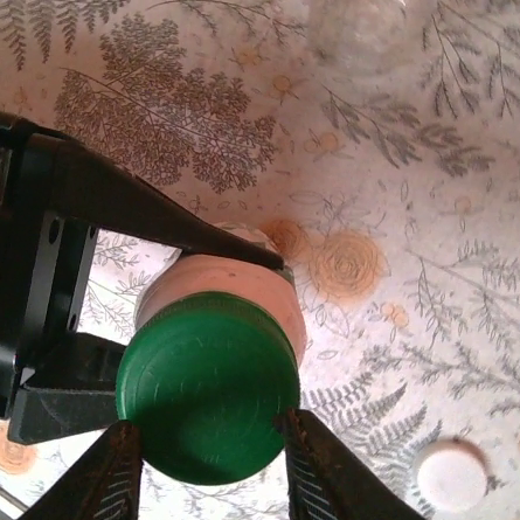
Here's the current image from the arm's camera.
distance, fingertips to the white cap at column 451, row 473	25 centimeters
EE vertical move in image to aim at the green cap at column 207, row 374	up
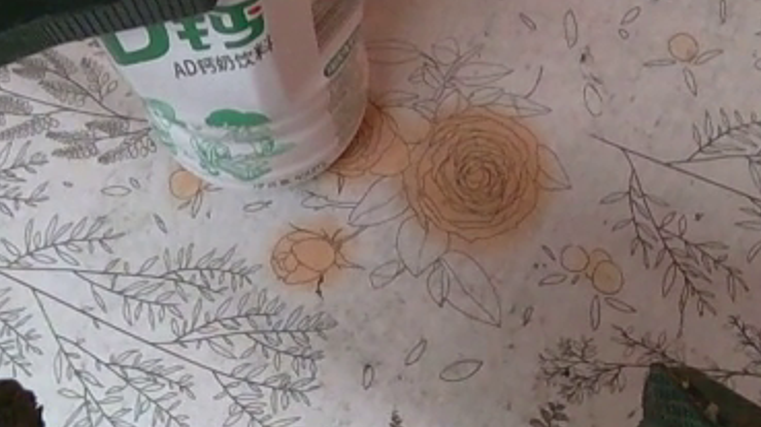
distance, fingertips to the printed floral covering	18 centimeters
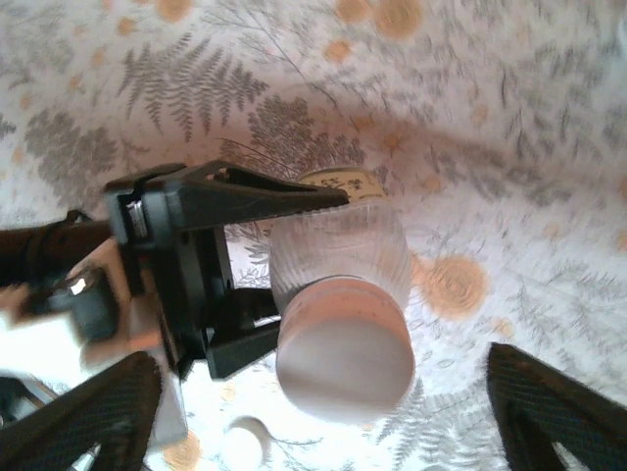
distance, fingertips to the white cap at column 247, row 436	25 centimeters
